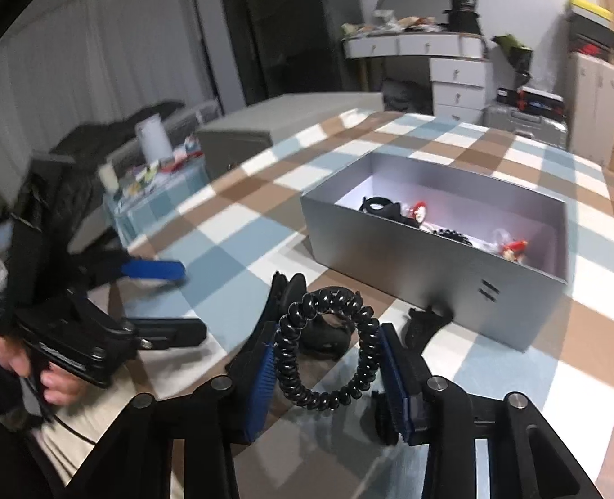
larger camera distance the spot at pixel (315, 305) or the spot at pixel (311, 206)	spot at pixel (311, 206)
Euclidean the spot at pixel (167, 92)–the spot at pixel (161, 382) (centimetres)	354
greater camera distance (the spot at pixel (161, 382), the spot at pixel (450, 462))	spot at pixel (161, 382)
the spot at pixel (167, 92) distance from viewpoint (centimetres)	263
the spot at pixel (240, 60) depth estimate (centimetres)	228
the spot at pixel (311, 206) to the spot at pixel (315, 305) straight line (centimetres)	11
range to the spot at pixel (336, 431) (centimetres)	13
